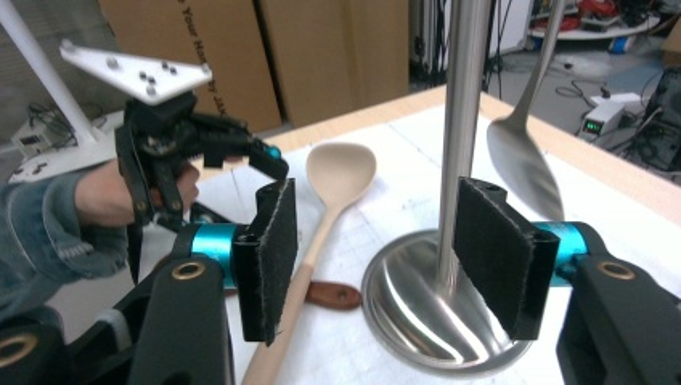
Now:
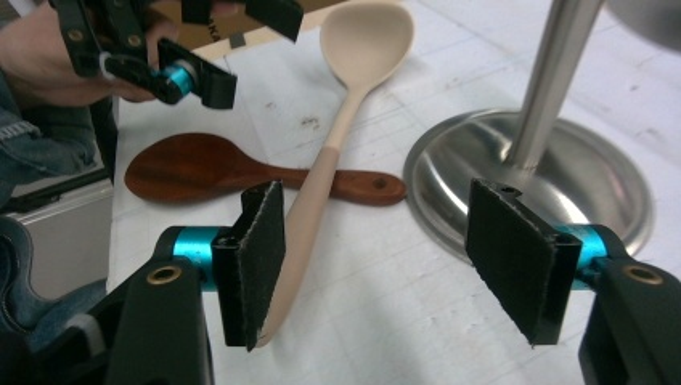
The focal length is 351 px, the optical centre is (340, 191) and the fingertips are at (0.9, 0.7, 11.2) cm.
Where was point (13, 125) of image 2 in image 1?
[77, 247]
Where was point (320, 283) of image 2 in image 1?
[293, 374]
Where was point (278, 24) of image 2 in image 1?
[271, 172]
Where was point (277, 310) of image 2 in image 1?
out of view
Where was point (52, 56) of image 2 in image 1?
[116, 204]
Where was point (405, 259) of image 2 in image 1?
[357, 356]
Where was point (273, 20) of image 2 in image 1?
[267, 170]
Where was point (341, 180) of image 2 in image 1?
[313, 290]
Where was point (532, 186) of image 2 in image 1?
[455, 298]
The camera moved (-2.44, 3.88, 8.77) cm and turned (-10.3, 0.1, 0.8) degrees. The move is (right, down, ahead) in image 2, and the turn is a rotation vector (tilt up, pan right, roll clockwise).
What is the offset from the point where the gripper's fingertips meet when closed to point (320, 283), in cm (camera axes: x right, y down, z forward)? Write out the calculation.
Same point in image 1: (293, 374)
Lens distortion: small, but there's too little parallax to triangulate reliably
Depth ≈ 20.2 cm
Right of the camera = (x − centre x) × depth / focal length = (320 − 340) × 20.2 / 351 = -1.2 cm
Down from the camera = (y − centre y) × depth / focal length = (283 − 191) × 20.2 / 351 = 5.3 cm
From the fingertips = (right, down, depth) − fingertips = (-1.2, 5.3, 20.2) − (0.9, 0.7, 11.2) = (-2.1, 4.6, 9.0) cm
Between the fingers? no
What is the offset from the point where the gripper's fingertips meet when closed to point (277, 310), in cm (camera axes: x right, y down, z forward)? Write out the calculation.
Same point in image 1: out of view, so can't triangulate
Depth ≈ 16.5 cm
Right of the camera = (x − centre x) × depth / focal length = (277 − 340) × 16.5 / 351 = -3.0 cm
Down from the camera = (y − centre y) × depth / focal length = (310 − 191) × 16.5 / 351 = 5.6 cm
From the fingertips = (right, down, depth) − fingertips = (-3.0, 5.6, 16.5) − (0.9, 0.7, 11.2) = (-3.9, 4.9, 5.3) cm
Between the fingers? no
